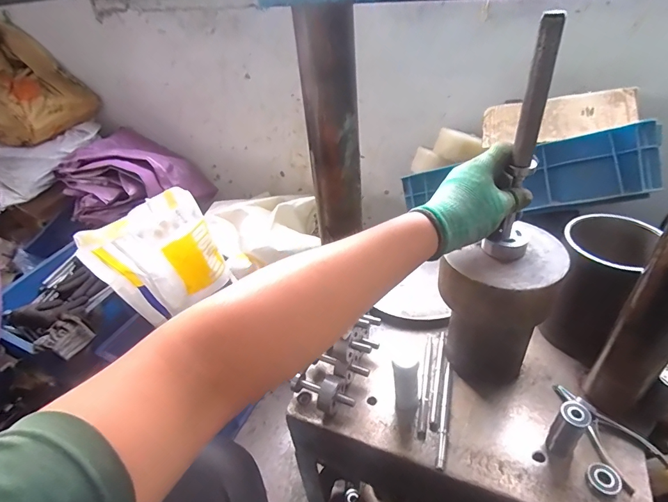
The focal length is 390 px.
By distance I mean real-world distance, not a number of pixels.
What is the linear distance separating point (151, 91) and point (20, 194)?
1.762 ft

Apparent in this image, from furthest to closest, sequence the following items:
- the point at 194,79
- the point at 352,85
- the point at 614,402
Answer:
the point at 194,79, the point at 614,402, the point at 352,85

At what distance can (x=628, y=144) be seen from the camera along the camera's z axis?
61.5 cm

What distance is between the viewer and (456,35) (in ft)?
2.792

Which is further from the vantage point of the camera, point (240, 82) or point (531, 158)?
point (240, 82)

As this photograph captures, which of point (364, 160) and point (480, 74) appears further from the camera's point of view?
point (364, 160)

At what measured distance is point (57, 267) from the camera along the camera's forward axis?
1043 millimetres

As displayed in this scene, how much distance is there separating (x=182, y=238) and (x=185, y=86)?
2.032ft

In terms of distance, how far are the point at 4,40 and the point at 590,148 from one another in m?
1.714

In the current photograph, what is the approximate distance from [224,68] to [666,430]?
1.268m

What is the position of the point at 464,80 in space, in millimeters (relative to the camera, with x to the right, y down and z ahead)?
(303, -397, 901)

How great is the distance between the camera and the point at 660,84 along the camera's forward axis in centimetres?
75.6

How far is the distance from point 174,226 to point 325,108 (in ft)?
1.566

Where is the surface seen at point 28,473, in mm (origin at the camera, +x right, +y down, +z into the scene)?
(-161, 117, 204)

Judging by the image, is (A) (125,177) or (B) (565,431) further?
(A) (125,177)

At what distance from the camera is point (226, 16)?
1.025 metres

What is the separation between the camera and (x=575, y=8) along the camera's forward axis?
0.746 metres

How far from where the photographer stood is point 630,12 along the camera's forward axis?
72.2 cm

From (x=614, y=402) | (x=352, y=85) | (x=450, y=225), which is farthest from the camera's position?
(x=614, y=402)

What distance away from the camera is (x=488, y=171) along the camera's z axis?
40.7 centimetres

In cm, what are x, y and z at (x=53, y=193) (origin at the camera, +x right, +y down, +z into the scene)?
(-87.2, -18.0, 120.4)

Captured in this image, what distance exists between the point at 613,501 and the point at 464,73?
82.9 cm

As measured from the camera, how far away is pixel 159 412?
254 mm
